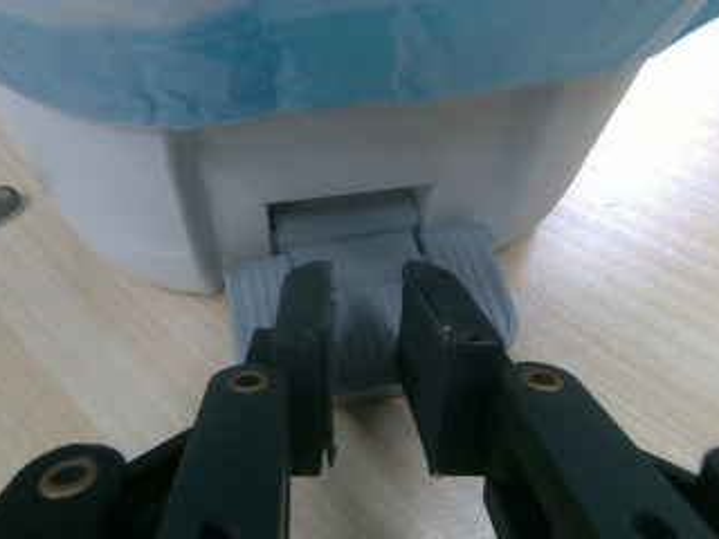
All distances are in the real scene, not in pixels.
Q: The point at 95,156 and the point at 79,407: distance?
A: 6.1 cm
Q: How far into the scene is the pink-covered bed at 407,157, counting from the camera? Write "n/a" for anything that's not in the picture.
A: n/a
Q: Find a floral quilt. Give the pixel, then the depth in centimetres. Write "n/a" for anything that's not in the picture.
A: n/a
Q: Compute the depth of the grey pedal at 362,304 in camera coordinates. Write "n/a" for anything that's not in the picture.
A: 10.2 cm
